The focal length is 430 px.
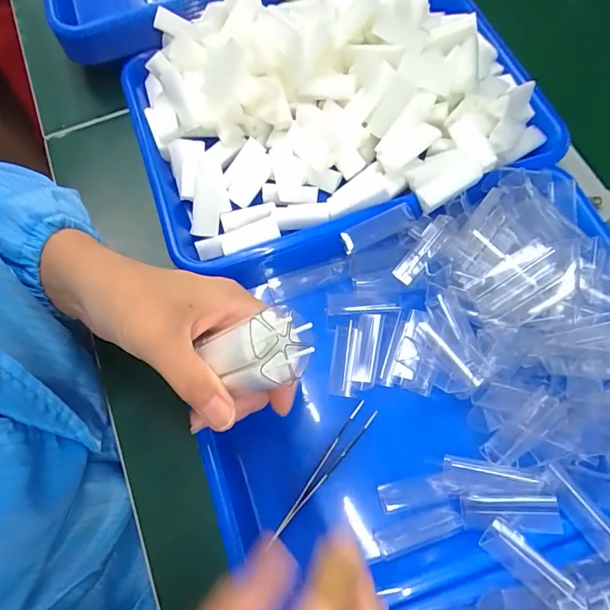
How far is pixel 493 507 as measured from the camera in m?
0.27

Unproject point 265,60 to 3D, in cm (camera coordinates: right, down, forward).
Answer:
(-3.2, -18.7, 34.1)

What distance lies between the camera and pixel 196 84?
353 millimetres

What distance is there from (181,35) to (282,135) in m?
0.12

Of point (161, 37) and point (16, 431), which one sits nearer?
point (16, 431)

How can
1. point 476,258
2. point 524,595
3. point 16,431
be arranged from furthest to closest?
1. point 476,258
2. point 524,595
3. point 16,431

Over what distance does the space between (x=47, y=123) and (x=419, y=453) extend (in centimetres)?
44.2

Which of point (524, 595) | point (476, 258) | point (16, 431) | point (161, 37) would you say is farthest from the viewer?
point (161, 37)

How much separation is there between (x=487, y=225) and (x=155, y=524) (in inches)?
13.13

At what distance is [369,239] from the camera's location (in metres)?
0.33

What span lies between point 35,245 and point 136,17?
0.847ft

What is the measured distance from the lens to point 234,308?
0.773 feet

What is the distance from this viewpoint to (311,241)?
32.9 cm

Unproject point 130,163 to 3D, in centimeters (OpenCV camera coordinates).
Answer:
(-17.1, -13.7, 42.2)

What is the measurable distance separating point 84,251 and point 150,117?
17.9 centimetres

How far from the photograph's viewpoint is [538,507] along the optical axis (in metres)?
0.26

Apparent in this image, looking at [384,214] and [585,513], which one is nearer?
[585,513]

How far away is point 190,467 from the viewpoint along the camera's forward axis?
1.100 ft

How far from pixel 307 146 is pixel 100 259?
19.2cm

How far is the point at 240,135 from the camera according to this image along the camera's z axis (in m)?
0.37

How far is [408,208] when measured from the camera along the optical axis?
327mm

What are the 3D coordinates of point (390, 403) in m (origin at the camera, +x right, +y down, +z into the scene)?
(0.059, 0.069, 0.299)

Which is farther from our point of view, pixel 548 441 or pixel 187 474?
pixel 187 474
